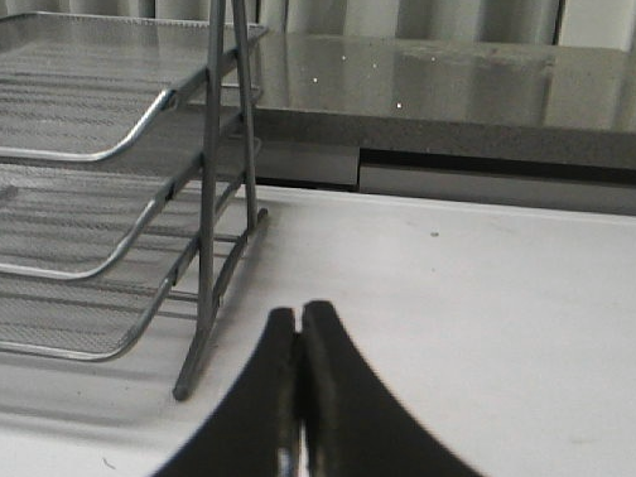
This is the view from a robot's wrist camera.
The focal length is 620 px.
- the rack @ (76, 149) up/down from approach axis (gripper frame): 1.2 in down
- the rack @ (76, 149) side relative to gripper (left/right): Left
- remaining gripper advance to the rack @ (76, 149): 8.7 in
